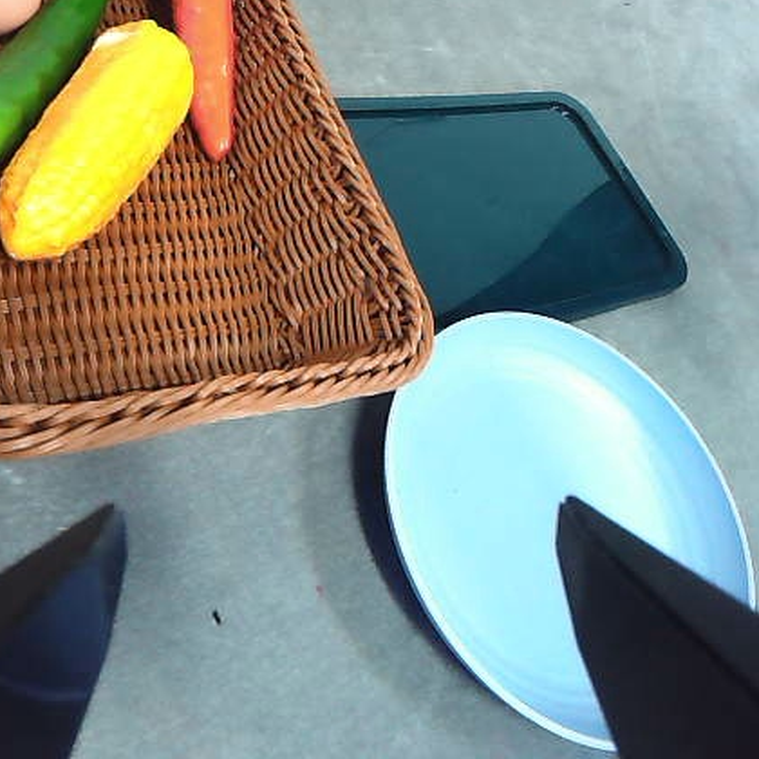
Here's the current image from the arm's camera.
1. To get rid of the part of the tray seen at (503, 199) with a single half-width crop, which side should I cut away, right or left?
Right.
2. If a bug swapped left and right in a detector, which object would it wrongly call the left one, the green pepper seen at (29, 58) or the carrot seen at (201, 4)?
The carrot.
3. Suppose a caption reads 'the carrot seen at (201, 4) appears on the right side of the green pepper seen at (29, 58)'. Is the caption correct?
Yes.
